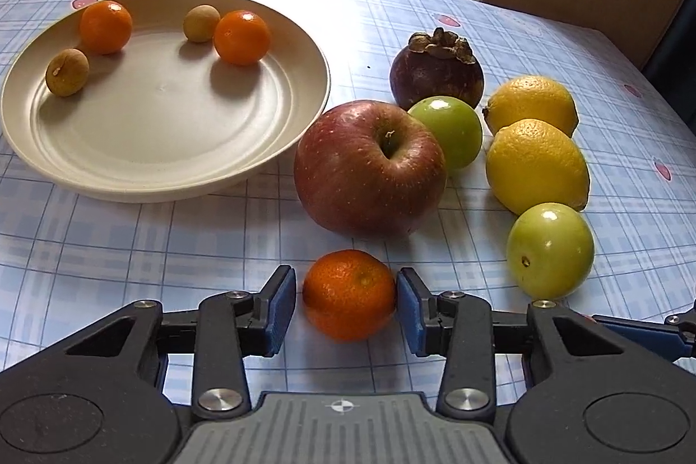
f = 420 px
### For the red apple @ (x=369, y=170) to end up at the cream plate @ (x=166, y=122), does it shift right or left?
left

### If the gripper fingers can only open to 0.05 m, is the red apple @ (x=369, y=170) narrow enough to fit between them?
No.

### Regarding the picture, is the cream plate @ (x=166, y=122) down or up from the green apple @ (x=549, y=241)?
up

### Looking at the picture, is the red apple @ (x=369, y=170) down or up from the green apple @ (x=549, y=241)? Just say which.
up

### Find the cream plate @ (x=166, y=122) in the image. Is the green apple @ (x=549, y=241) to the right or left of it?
right

